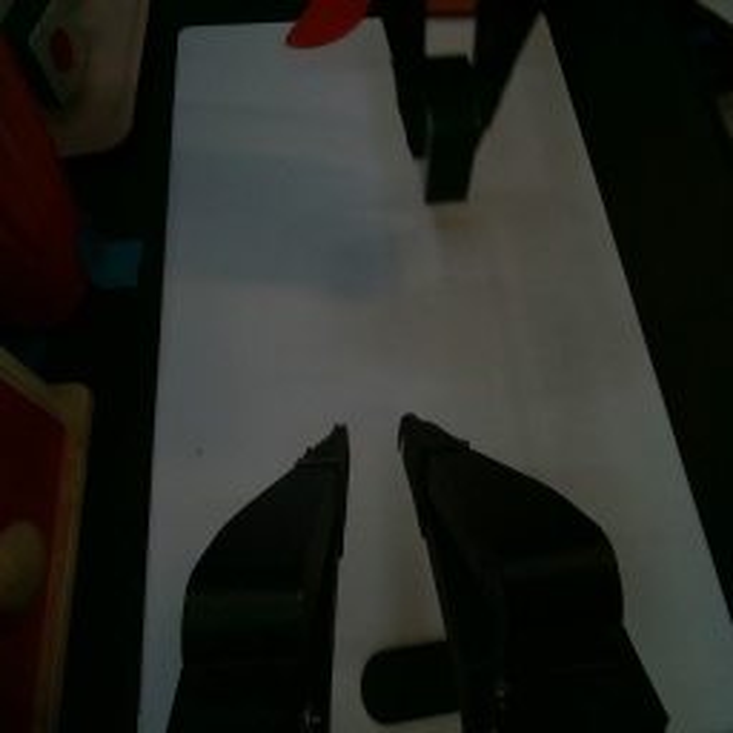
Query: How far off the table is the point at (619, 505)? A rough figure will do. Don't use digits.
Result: Zero centimetres.
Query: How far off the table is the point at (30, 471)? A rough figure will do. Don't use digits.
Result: Three centimetres.
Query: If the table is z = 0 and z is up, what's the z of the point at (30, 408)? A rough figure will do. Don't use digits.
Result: Three centimetres.
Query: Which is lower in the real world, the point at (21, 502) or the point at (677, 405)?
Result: The point at (677, 405).
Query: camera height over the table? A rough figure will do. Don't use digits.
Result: Twenty centimetres.
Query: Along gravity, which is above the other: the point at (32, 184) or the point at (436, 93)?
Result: The point at (436, 93).
